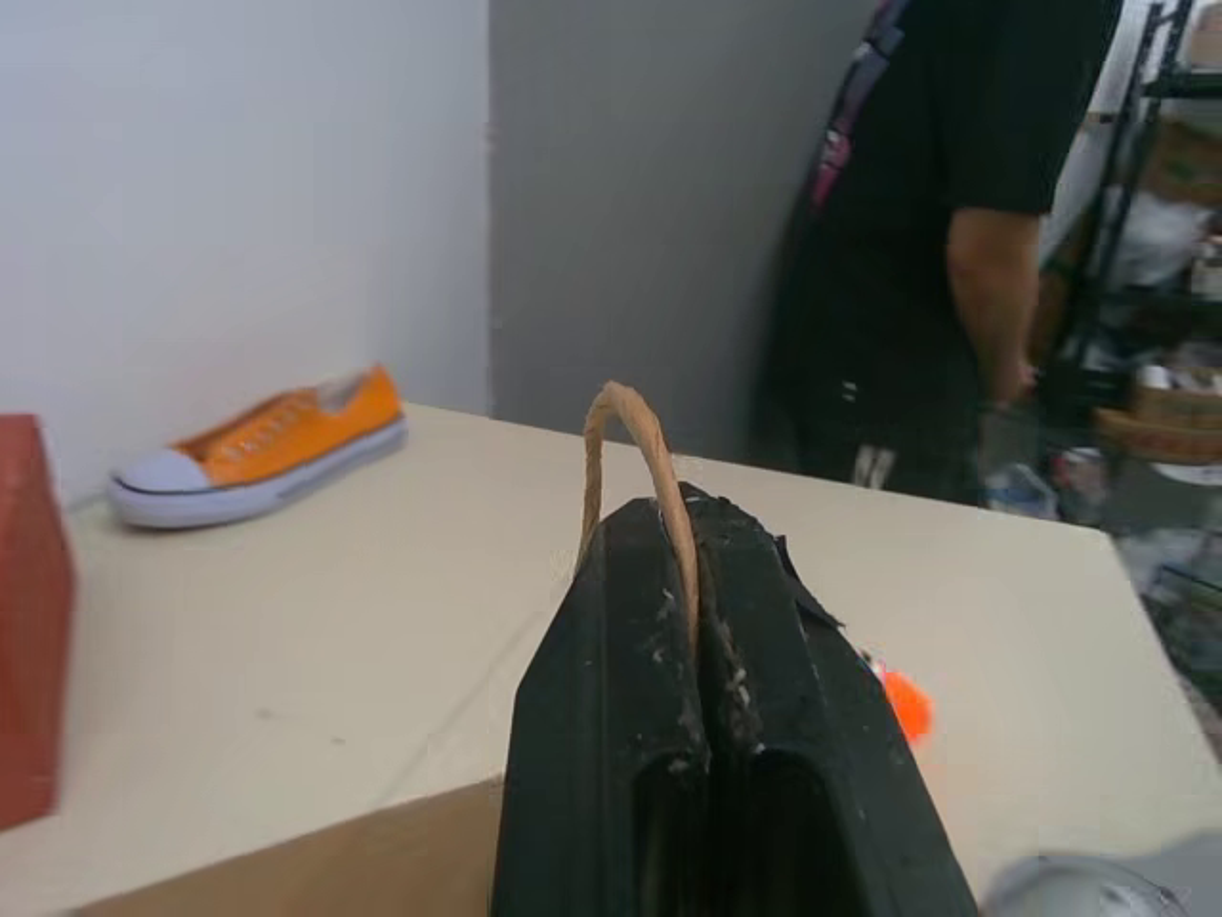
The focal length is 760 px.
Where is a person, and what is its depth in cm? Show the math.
Position in the image: (953, 228)
Edges: (804, 198), (1036, 254)
Size in the image = √((1036 − 804)² + (254 − 198)²) = 239 px
Real size ≈ 26.2 cm
Depth = focal length × real size / size in the image = 760 × 26.2 / 239 = 83.3 cm
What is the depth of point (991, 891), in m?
0.263
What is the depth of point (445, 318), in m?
0.920
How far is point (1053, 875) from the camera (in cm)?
25.0
